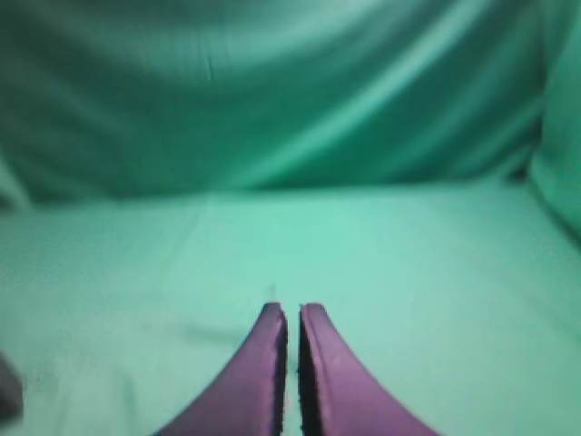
Along the viewing axis, the spot at pixel <338, 147> lies beyond the spot at pixel <25, 313> by 16.3 cm.
The distance of the spot at pixel <461, 243> from the spot at pixel <282, 285> is about 26.1 cm.
In this image, the depth of the spot at pixel <461, 243> is roughly 63.6 cm.
The depth of the spot at pixel <282, 285> is 60.5 cm.
The spot at pixel <525, 204> appears at a camera distance of 70.2 cm.
As the crow flies, the spot at pixel <211, 149> to the spot at pixel <525, 204> is 50.8 cm.
The spot at pixel <25, 313> lies at a distance from the spot at pixel <143, 256> of about 16.7 cm.
